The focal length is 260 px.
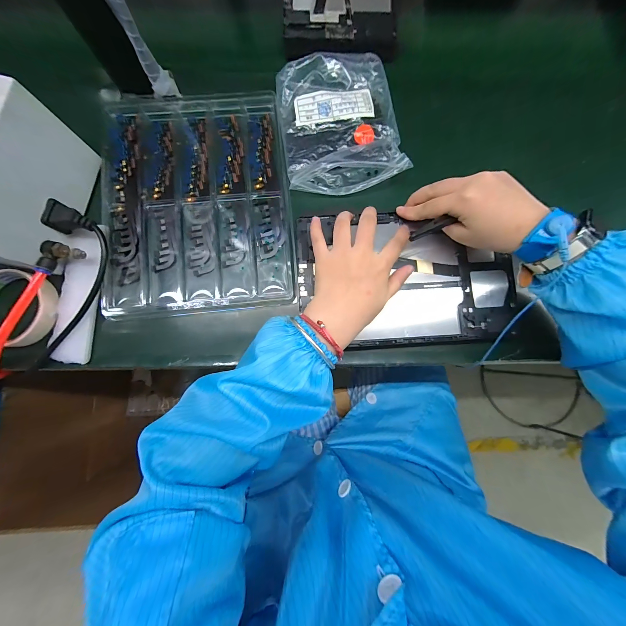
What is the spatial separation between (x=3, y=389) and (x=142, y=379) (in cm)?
36.3

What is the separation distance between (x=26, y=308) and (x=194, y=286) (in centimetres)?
17.3

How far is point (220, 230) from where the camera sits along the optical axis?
319 mm

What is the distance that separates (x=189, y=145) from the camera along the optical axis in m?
0.337

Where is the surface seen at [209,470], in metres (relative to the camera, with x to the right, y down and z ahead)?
(-0.084, 0.127, 0.213)

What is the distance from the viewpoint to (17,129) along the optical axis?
0.246 meters

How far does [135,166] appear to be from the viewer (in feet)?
1.063

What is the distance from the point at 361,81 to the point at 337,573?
52.0 centimetres

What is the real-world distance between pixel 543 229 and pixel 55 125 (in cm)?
48.3

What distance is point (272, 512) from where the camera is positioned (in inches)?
14.15

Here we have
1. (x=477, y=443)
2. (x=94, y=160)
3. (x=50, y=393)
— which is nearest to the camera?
(x=94, y=160)

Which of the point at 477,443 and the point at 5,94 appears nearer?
the point at 5,94

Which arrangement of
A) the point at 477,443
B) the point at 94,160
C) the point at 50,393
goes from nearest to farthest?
the point at 94,160 → the point at 50,393 → the point at 477,443

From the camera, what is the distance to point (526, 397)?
3.236 ft

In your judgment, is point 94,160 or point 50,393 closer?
point 94,160

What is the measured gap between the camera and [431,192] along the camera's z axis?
272mm

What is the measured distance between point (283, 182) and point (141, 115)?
205 mm

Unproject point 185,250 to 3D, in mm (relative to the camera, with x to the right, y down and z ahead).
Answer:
(-152, -75, 315)

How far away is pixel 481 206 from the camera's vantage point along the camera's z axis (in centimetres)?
23.6

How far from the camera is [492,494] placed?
3.102ft

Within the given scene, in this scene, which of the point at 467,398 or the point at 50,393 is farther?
the point at 467,398

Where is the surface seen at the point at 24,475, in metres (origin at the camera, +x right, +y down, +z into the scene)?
(-0.545, 0.307, 0.498)

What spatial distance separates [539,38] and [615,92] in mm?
130
